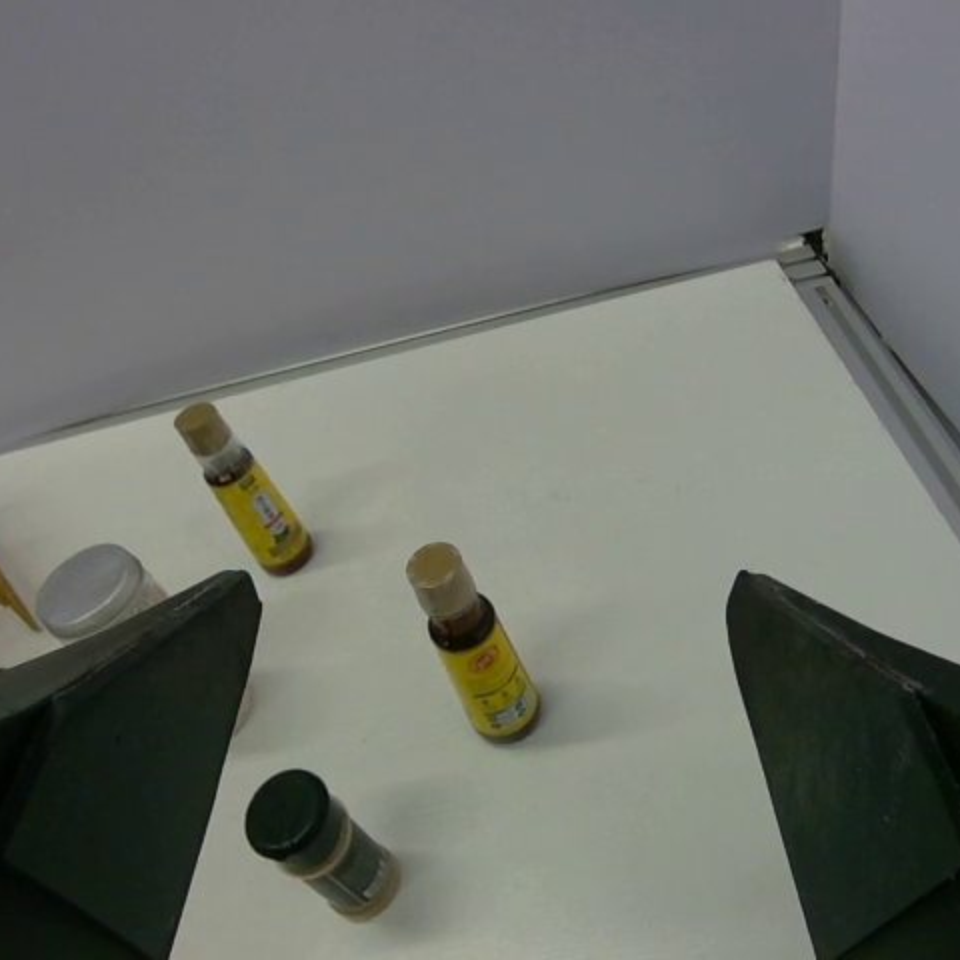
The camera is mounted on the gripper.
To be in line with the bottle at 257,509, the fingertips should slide 165 millimetres left.
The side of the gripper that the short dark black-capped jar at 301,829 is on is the left.
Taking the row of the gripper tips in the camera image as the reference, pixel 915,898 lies below it.
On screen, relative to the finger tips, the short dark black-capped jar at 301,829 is lower.
